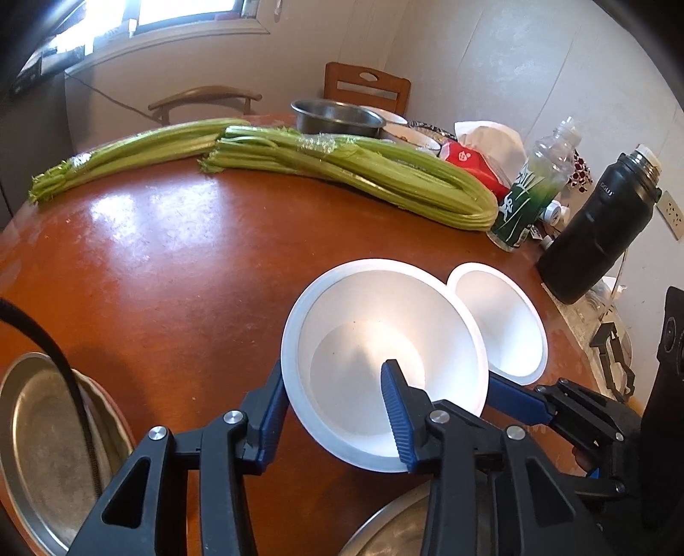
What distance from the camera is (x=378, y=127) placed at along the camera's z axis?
0.350m

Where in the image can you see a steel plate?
[39, 436]

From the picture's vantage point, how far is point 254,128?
28.2 cm

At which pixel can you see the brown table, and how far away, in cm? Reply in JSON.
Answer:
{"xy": [171, 278], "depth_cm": 18.7}

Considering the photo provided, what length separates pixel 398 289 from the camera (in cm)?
14.9

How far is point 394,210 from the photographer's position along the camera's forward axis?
31.4 centimetres

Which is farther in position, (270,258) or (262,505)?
(270,258)

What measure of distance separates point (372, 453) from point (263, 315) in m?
0.128

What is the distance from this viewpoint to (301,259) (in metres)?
0.230

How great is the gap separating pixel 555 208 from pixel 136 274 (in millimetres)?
673

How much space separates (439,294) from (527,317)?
0.119m

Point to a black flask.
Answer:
(599,240)

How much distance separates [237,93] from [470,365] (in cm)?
119.1

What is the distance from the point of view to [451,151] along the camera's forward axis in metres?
0.335

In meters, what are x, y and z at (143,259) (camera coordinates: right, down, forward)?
(-0.179, -0.036, 0.189)

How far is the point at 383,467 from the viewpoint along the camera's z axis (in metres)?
0.092

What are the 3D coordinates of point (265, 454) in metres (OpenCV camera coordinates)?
(-0.023, 0.049, 0.070)

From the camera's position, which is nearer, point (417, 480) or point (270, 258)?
point (417, 480)

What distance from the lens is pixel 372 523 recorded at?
0.288 ft

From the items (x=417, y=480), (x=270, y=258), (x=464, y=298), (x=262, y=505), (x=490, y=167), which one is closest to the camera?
(x=262, y=505)
